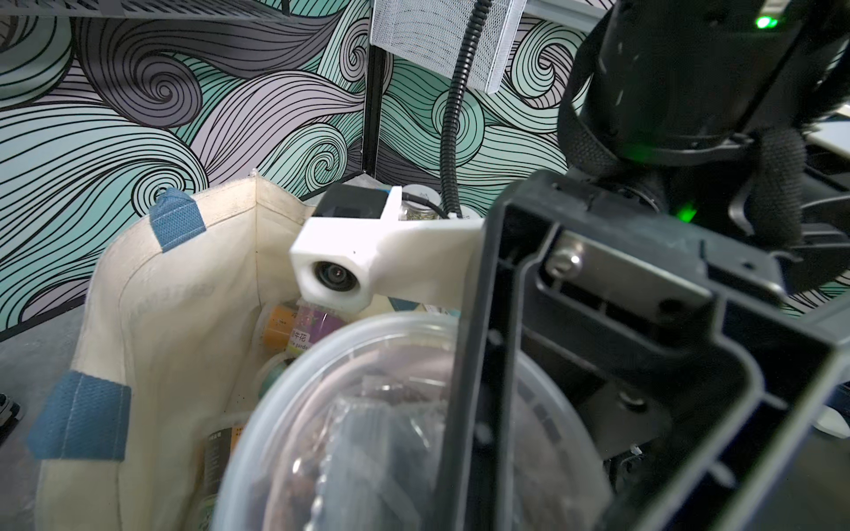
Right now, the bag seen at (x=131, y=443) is 7.0 in from the gripper tips.
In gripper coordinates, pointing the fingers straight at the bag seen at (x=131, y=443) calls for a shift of 6.2 in to the left and 2.6 in down.
